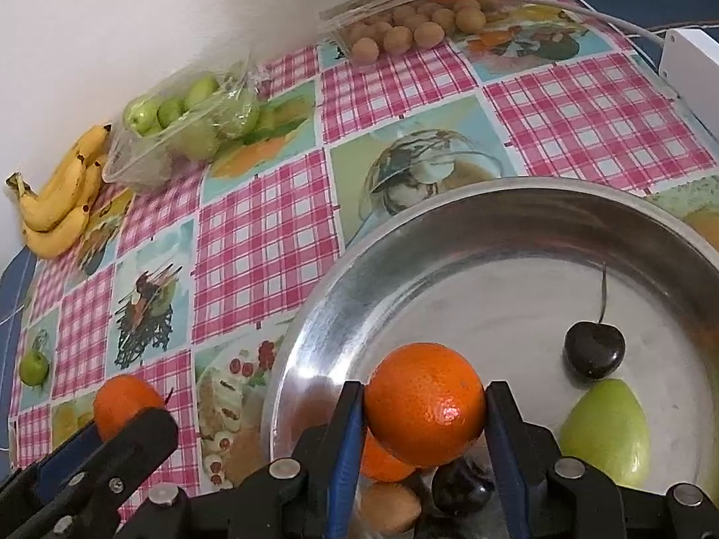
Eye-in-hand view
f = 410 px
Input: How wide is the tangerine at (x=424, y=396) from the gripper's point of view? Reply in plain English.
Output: Side to side, the width of the tangerine at (x=424, y=396) is about 3.4cm.
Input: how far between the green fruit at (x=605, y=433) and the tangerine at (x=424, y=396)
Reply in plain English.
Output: The real-world distance between the green fruit at (x=605, y=433) and the tangerine at (x=424, y=396) is approximately 7.8cm.
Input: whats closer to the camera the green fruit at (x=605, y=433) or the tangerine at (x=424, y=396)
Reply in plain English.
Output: Weighing the green fruit at (x=605, y=433) against the tangerine at (x=424, y=396) for camera distance, the nearer is the tangerine.
